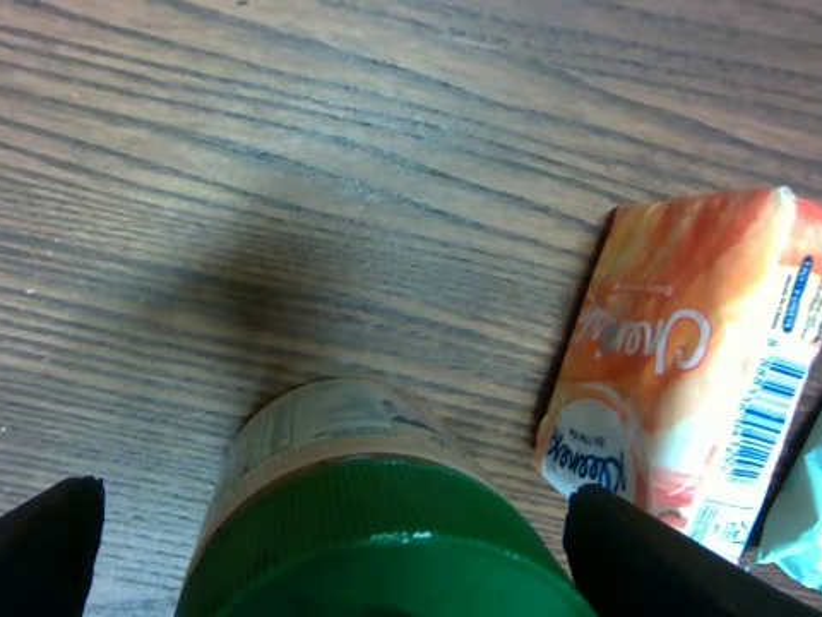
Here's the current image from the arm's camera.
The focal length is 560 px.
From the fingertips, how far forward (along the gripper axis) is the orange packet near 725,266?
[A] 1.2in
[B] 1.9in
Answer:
A
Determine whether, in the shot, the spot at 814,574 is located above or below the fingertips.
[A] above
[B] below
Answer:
B
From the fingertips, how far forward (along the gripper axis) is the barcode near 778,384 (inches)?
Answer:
0.7in
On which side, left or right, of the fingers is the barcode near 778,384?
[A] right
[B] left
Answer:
A
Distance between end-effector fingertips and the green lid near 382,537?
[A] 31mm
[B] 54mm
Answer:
A
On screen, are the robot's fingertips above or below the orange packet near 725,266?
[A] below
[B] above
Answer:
A
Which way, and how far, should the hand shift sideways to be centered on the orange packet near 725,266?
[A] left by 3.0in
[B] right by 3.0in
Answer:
B
